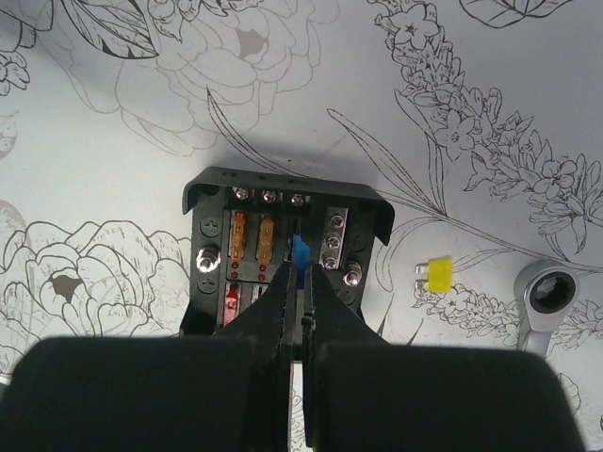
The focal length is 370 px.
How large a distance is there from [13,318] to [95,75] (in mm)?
137

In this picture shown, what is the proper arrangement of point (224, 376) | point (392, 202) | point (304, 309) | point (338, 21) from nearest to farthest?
point (224, 376)
point (304, 309)
point (338, 21)
point (392, 202)

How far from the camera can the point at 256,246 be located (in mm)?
164

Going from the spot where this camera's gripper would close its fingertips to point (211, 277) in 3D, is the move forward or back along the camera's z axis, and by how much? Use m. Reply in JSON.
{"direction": "forward", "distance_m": 0.027}

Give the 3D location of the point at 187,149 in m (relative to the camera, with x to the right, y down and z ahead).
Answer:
(-0.055, -0.037, 0.175)

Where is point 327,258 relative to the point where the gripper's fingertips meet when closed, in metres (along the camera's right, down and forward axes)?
(0.016, -0.004, 0.019)

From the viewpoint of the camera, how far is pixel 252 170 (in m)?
0.180

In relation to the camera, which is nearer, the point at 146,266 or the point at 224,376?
the point at 224,376

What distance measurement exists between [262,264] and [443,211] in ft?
0.323

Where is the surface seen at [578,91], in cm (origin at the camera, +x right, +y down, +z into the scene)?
(13.3, -6.6, 17.8)

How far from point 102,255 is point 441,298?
0.609 feet

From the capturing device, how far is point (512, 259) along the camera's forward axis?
0.676ft

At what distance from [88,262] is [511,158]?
0.223 m

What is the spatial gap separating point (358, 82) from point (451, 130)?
0.052m

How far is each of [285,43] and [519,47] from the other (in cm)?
10.9

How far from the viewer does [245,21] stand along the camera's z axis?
0.521 ft

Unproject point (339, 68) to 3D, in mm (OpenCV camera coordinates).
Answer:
(16, -73, 168)

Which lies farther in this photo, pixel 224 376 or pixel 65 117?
pixel 65 117

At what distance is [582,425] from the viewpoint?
0.829 feet

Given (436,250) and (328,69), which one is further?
(436,250)

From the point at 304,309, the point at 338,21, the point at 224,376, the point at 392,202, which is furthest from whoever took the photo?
the point at 392,202

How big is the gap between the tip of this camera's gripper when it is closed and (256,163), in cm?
6.0

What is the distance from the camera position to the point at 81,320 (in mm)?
200

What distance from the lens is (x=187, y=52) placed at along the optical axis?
0.529 feet

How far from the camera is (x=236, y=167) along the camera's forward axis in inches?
7.04

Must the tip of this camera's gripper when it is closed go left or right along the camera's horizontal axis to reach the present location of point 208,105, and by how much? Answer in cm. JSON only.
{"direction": "left", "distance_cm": 3.8}

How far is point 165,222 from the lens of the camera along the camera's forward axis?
18.6 centimetres
